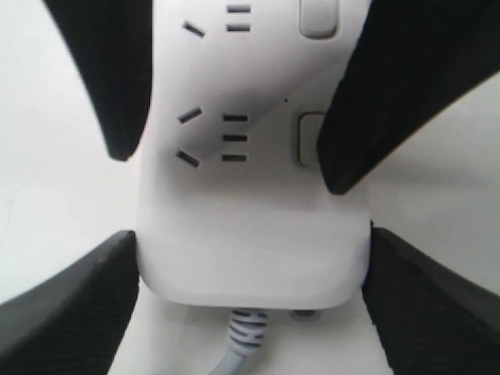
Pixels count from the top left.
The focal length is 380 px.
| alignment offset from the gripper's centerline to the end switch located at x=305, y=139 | right by 0.015 m, up by 0.040 m |
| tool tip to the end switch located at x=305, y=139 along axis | 0.009 m |
